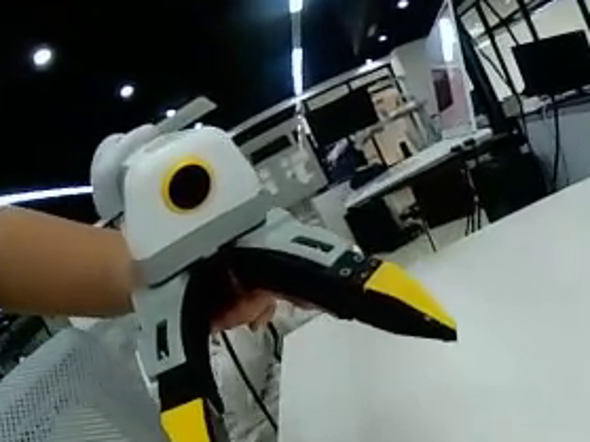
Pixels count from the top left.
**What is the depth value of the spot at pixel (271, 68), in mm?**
4799 millimeters

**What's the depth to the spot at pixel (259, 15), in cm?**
386.2 centimeters

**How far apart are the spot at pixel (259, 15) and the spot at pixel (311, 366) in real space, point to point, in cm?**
400.8 centimeters

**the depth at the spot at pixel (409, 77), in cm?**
457.7 centimeters

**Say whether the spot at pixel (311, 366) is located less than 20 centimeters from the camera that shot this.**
no

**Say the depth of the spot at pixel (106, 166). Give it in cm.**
22.9 centimeters

